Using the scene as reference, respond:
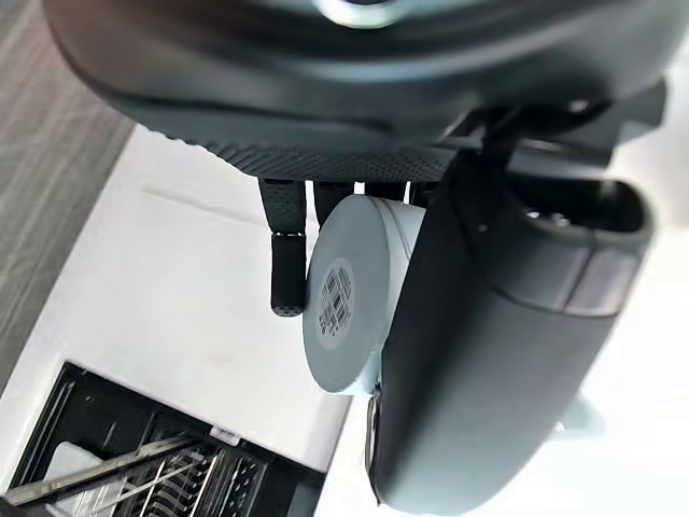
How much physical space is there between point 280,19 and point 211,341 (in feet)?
2.30

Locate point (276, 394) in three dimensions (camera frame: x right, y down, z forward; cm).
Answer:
(-15.9, 23.1, 61.6)

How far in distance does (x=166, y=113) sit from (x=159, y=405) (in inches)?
29.21

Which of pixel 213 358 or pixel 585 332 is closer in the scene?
pixel 585 332

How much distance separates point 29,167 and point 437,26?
37.52 inches

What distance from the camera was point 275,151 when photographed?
0.265ft

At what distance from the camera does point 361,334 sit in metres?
0.09

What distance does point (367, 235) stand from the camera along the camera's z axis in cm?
9.3

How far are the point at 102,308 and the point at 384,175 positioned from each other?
2.712ft

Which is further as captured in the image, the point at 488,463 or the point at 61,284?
the point at 61,284

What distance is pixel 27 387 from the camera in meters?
0.67

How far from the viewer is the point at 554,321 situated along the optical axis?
4.8cm

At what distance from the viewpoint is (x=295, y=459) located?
58.4 centimetres

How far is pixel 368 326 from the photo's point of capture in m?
0.09

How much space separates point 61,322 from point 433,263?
920mm

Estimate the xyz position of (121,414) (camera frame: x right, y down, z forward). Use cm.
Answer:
(-47.2, 27.8, 63.6)

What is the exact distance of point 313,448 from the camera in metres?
0.57

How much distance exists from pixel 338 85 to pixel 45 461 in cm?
94.0

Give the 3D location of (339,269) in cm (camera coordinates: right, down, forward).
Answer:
(-0.6, -0.1, 10.6)

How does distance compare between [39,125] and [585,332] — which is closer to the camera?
[585,332]

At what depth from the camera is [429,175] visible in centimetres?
9.2

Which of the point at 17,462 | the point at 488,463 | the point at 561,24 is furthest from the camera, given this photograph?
the point at 17,462

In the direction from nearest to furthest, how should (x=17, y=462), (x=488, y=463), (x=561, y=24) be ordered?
(x=561, y=24) → (x=488, y=463) → (x=17, y=462)
